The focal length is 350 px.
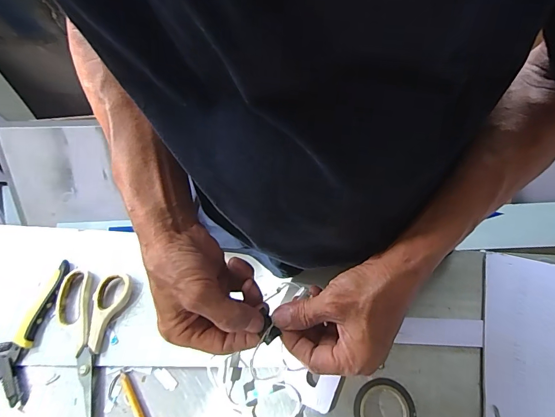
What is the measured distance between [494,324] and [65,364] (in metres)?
0.483

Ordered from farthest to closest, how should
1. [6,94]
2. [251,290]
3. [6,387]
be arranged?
[6,94]
[6,387]
[251,290]

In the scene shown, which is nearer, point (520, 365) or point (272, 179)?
point (272, 179)

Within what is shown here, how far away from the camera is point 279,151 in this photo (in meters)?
0.257

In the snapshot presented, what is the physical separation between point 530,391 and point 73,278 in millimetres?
536

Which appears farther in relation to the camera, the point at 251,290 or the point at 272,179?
the point at 251,290

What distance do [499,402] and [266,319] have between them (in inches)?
10.00

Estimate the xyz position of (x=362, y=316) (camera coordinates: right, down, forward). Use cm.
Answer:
(6.7, 8.3, 27.1)

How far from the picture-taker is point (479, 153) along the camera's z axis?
0.287m

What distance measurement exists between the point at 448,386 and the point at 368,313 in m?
0.181

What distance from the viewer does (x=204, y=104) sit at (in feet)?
0.892

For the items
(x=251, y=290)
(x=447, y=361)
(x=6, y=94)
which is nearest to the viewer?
(x=251, y=290)

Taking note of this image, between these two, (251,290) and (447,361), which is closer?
(251,290)

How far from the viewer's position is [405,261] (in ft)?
0.893

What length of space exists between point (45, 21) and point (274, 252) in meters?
1.081

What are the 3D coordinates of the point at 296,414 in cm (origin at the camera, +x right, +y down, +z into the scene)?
(2.2, 21.1, 37.4)

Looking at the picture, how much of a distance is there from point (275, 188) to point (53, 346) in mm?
349

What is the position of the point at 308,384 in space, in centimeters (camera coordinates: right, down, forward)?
(3.5, 18.6, 38.2)

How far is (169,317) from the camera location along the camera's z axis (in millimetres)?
301

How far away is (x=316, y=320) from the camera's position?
0.980 ft

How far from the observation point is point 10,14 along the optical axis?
41.78 inches

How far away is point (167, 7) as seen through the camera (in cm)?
19.6

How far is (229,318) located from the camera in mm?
290
